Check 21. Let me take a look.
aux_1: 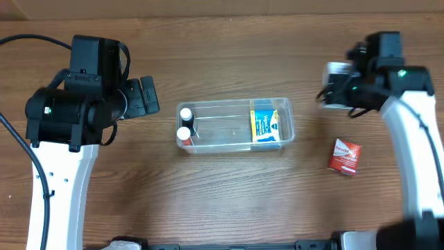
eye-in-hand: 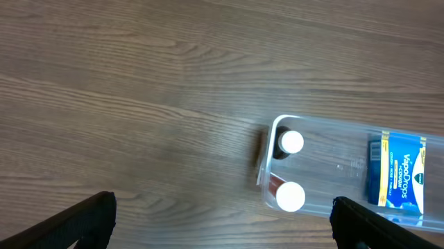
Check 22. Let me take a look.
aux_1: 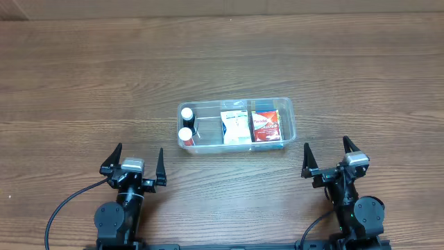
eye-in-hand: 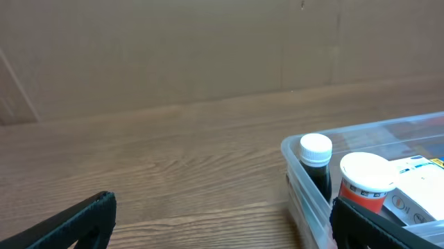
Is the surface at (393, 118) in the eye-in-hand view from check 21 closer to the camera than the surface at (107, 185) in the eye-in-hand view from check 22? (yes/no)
No.
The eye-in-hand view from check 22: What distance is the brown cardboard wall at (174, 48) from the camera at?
Around 55 cm.
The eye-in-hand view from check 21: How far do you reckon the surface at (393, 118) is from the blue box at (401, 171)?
Around 11 cm.
